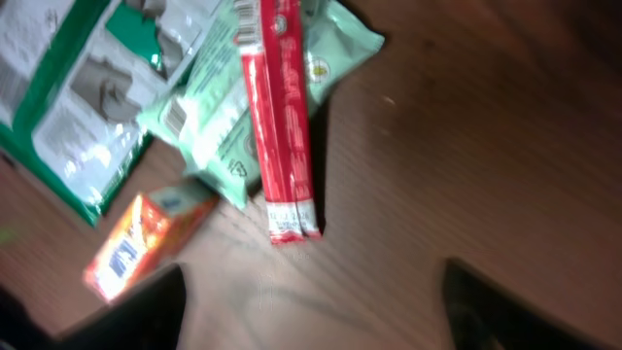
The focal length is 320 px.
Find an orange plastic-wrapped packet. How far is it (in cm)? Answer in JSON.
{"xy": [152, 232], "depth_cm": 16.8}
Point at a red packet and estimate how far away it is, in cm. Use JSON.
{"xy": [270, 22], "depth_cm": 14.5}
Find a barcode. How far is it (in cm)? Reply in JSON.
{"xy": [14, 93], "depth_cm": 21.0}
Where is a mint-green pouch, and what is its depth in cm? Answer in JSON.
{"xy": [199, 120], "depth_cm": 16.9}
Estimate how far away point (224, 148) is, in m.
0.176
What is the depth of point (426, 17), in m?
0.166
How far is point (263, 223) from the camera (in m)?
0.211
